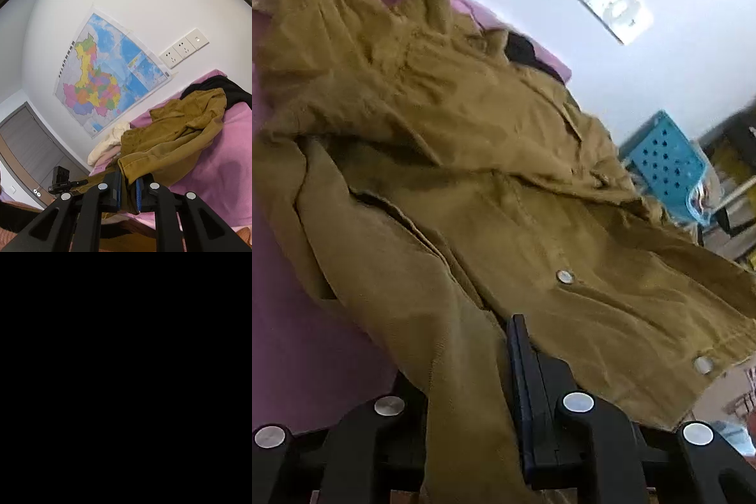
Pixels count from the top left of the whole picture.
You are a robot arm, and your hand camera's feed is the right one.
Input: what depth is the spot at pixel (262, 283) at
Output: 17cm
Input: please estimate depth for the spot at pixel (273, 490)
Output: 5cm
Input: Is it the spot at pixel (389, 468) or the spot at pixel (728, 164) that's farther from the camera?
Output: The spot at pixel (728, 164)
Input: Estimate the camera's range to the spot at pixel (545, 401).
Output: 8cm
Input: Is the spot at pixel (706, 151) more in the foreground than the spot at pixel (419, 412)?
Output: No
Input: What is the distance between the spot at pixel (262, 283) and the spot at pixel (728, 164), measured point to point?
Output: 140cm
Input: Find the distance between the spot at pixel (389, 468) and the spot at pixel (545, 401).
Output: 4cm
